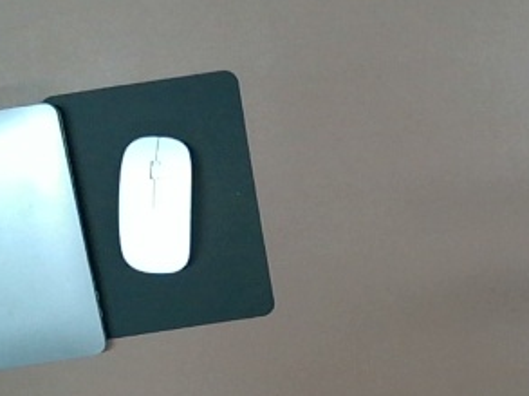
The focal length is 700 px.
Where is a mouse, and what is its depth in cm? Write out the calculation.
Pixel: (157, 201)
Endpoints: (155, 136), (155, 273)
Size in the image = 273 − 136 = 137 px
True size ≈ 11.3 cm
Distance = focal length × true size / size in the image = 700 × 11.3 / 137 = 57.7 cm
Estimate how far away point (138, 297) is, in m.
0.598
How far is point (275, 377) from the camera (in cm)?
61.7
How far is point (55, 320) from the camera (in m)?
0.587
